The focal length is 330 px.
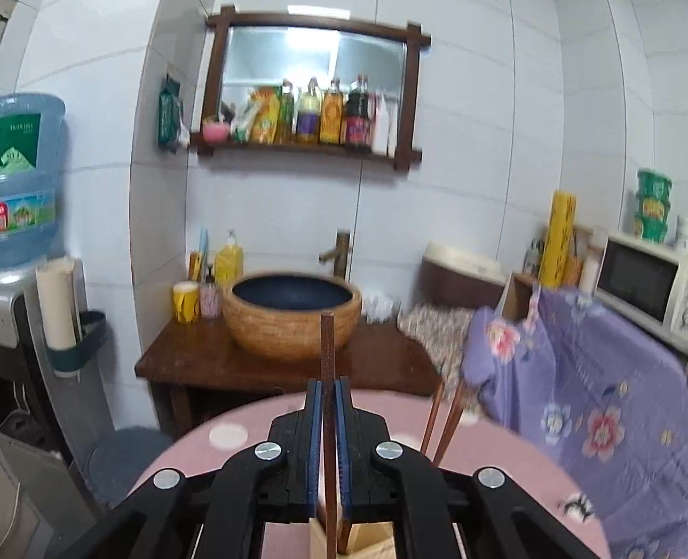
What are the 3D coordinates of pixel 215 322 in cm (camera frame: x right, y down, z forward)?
(-39.8, 13.1, 95.9)

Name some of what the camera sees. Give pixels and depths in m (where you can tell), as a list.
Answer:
- water dispenser (8, 293)
- brown chopstick (328, 341)
- woven basin (293, 314): 0.736 m

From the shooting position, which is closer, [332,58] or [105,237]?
[105,237]

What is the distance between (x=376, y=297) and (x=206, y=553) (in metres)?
1.12

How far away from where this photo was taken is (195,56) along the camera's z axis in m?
0.82

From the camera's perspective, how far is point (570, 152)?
43.05 inches

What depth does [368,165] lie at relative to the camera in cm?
107.5

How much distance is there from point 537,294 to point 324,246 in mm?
809

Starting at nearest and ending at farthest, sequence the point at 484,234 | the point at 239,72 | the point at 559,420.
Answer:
the point at 559,420 < the point at 239,72 < the point at 484,234

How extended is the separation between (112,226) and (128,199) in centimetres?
8.0

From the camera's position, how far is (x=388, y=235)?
1154mm

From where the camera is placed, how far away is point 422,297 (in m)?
1.19

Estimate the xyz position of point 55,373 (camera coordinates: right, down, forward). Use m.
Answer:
(-0.623, 0.190, 0.480)

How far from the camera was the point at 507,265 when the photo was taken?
1256mm

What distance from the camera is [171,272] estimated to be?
935 millimetres

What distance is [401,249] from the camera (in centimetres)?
117.5

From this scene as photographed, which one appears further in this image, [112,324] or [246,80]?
[246,80]

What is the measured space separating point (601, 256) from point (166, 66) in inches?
57.93
